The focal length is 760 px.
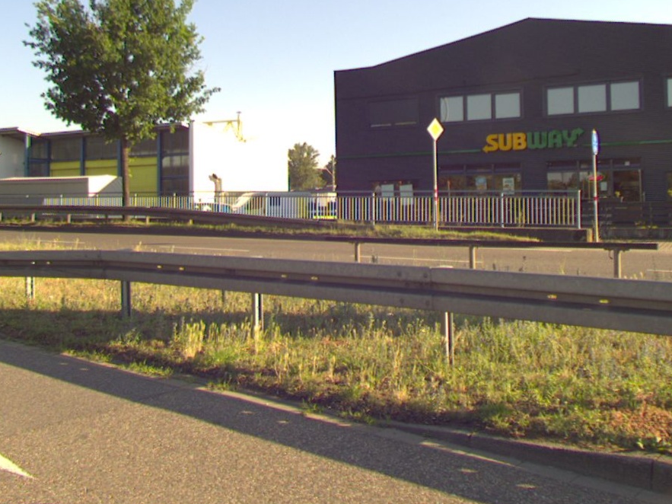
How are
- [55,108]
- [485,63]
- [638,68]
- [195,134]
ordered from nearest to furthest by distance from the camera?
[55,108]
[638,68]
[485,63]
[195,134]

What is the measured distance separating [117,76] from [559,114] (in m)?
16.9

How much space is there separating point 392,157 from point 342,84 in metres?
4.20

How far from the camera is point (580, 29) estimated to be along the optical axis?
29143 millimetres

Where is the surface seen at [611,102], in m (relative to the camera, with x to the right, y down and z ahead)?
(10.52, -5.56, 28.90)

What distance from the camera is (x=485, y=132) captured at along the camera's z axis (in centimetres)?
3112

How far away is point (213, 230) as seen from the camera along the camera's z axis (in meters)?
23.8

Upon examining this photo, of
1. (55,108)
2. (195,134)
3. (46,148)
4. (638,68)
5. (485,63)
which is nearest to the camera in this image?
(55,108)

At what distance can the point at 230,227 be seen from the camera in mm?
23453

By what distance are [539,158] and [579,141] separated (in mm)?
1646

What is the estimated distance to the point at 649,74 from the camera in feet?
92.2

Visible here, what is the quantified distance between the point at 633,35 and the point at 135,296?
24405mm

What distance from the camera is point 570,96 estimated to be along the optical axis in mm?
29559

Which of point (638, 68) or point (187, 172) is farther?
point (187, 172)

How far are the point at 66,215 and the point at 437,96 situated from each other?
51.5ft

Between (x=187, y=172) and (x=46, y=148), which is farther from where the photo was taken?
(x=46, y=148)

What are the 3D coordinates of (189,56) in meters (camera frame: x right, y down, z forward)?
(-5.33, -6.90, 27.02)

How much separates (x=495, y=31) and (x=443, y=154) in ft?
17.6

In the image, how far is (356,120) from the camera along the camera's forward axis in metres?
33.8

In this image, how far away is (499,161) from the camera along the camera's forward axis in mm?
30875

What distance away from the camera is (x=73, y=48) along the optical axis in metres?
24.9

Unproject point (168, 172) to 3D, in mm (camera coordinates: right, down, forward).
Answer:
(-9935, -4593, 44510)
